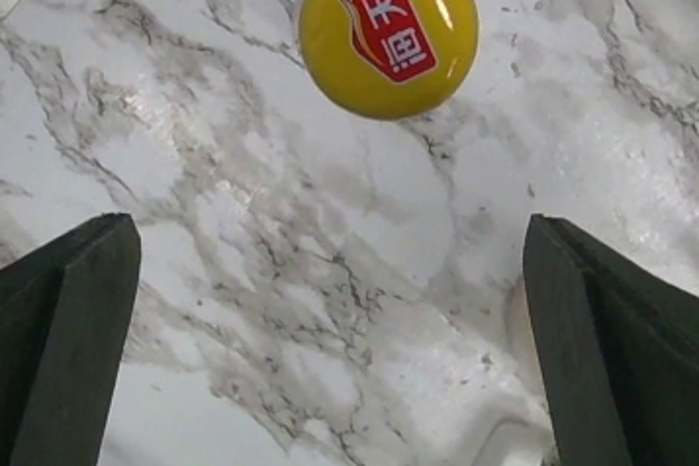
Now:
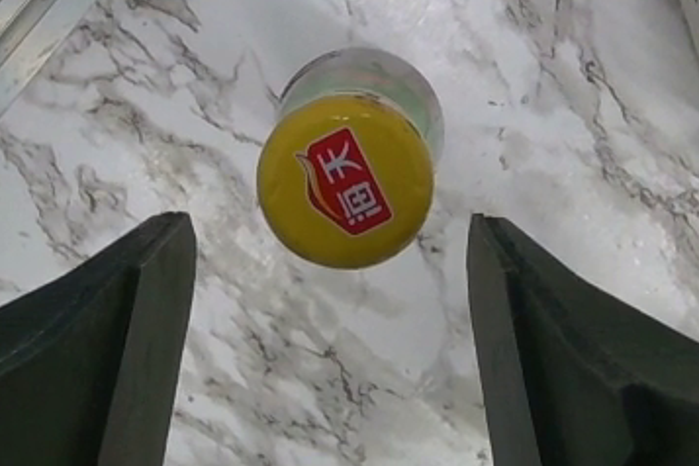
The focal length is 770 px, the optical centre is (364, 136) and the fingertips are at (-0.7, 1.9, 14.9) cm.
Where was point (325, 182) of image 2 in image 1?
[370, 28]
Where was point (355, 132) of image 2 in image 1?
out of view
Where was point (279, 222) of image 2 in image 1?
[321, 69]
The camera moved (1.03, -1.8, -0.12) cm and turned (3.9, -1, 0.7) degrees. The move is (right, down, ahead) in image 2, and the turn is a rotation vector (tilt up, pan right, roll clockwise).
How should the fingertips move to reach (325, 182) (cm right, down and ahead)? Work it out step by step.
Match in image 1: (370, 28)
Lens distortion: small
Corrected for the turn = (370, 28) rotated by (-3.9, 1, -0.7) degrees = (382, 81)
Parallax in y = 81 - 182 = -101 px
Pixels from centre = 81 - 136 = -55 px
Depth = (focal length × move down - pixels from centre × move ahead) / parallax = (770 × (-1.8) - (-55) × (-0.12)) / (-101) = (-1386 - 6.6) / (-101) = -1392.6 / (-101) = 13.8 cm
Right of the camera = (x - centre x) × depth / focal length = (325 - 364) × 13.8 / 770 = -0.7 cm
Down from the camera = (y - centre y) × depth / focal length = (182 - 136) × 13.8 / 770 = 0.8 cm
Offset = (right, down, depth) - fingertips = (-0.7, 0.8, 13.8) - (-0.7, 1.9, 14.9) = (0.0, -1.1, -1.1) cm
If I closed now, would that point be between the fingertips? maybe
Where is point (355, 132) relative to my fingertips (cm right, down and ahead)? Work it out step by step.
Match in image 1: out of view, so can't triangulate
Depth by eye ≈ 13.8 cm
Right of the camera = (x - centre x) × depth / focal length = (355 - 364) × 13.8 / 770 = -0.2 cm
Down from the camera = (y - centre y) × depth / focal length = (132 - 136) × 13.8 / 770 = -0.1 cm
Offset = (right, down, depth) - fingertips = (-0.2, -0.1, 13.8) - (-0.7, 1.9, 14.9) = (0.5, -2.0, -1.1) cm
If I closed now, would that point be between the fingertips? no
